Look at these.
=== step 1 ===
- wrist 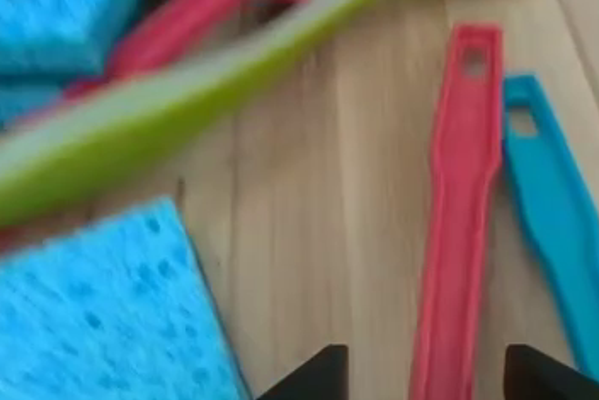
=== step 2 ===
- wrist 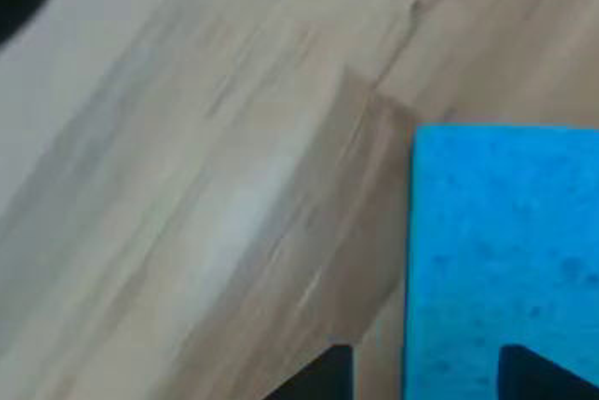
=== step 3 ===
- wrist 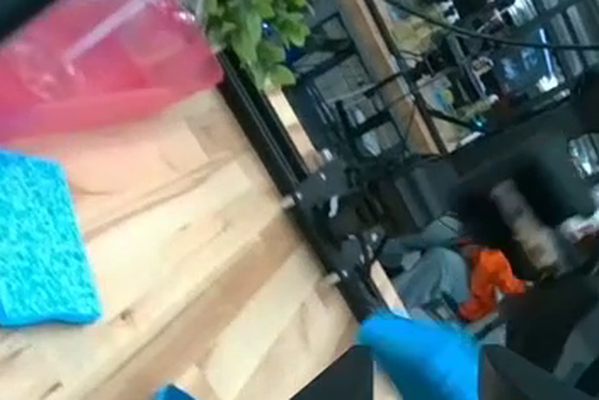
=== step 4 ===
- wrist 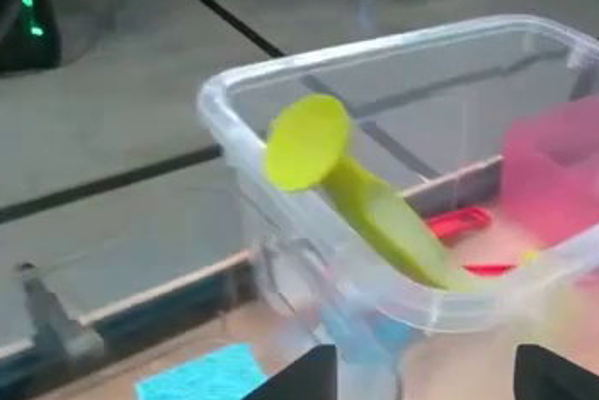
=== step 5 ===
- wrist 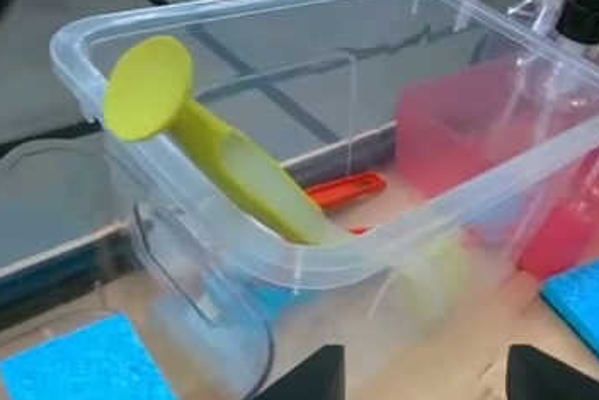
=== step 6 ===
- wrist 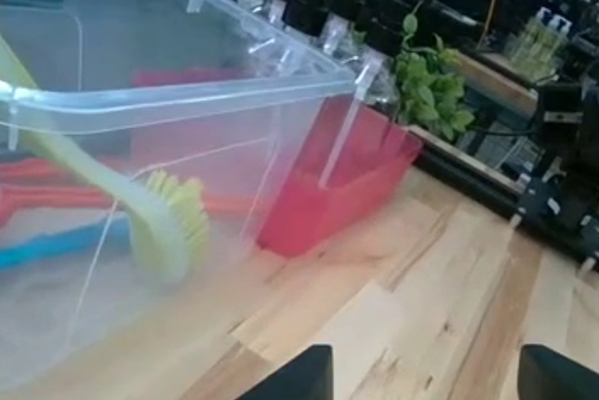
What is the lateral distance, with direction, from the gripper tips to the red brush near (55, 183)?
13.2 centimeters left
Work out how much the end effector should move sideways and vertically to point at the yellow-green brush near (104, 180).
12.4 centimeters left, then 1.5 centimeters up
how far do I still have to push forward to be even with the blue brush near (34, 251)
11.8 centimeters
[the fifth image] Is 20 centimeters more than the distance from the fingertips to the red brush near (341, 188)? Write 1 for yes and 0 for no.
0
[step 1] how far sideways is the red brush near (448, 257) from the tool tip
0.8 centimeters right
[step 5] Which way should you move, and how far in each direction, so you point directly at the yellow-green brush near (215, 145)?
5.9 centimeters left, then 3.7 centimeters up
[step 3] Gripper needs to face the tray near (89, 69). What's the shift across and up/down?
22.0 centimeters left, then 6.2 centimeters up
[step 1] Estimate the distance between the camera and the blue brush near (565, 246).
15.3 centimeters
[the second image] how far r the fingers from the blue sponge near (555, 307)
3.1 centimeters
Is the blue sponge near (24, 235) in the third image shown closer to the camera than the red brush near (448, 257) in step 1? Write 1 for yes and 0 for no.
0
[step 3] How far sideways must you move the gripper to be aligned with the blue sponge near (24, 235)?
20.9 centimeters left
